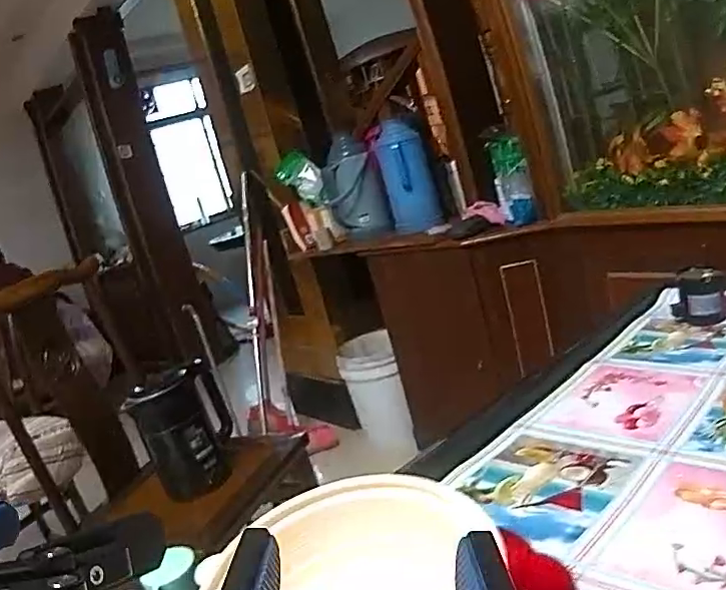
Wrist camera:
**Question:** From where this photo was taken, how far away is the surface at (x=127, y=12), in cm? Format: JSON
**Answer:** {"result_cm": 336.4}

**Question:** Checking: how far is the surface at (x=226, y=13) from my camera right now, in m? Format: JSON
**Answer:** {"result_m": 2.124}

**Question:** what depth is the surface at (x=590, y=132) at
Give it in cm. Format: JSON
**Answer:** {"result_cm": 150.5}

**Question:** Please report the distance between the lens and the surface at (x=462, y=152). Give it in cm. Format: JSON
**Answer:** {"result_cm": 171.4}

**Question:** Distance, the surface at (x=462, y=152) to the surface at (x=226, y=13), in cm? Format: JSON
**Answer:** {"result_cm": 110.4}

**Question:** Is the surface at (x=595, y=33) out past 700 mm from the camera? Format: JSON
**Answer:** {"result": true}

